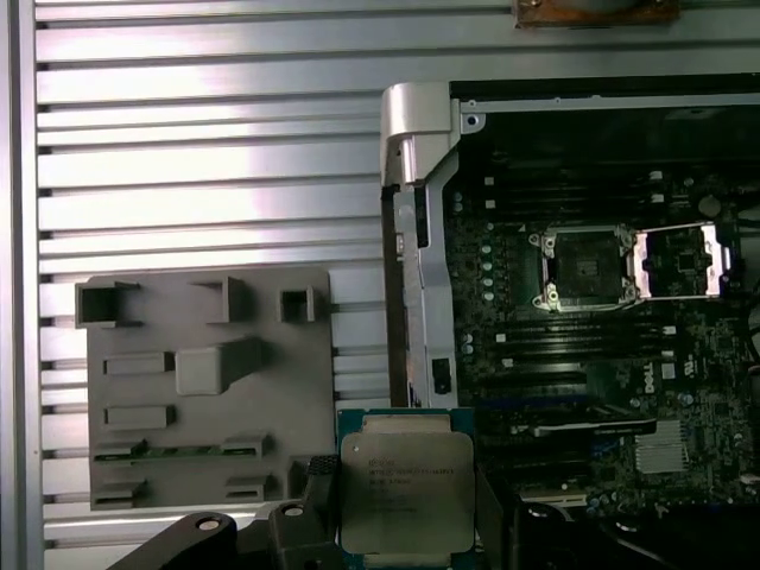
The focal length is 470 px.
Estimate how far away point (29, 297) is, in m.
0.43
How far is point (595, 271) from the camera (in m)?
0.42
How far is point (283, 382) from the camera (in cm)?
42.2
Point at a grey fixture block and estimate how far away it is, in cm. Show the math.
Position in the image: (207, 368)
Edge pixels: (214, 346), (222, 392)
Span in pixels = sqrt((222 - 214)**2 + (392 - 346)**2) = 47 px
Physical span ~ 2.9 cm
Distance = focal length * physical span / span in pixels = 470 * 2.9 / 47 = 29.0 cm
